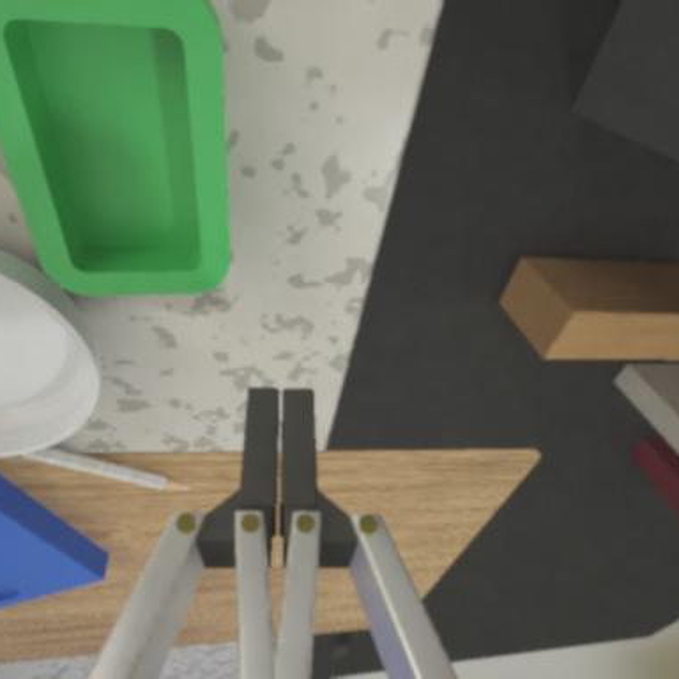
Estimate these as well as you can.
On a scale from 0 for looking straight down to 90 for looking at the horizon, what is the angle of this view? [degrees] 43
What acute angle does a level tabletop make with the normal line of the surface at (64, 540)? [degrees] 1
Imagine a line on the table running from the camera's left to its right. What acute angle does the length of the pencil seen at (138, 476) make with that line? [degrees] 39
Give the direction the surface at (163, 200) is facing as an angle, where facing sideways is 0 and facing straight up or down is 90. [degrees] 90
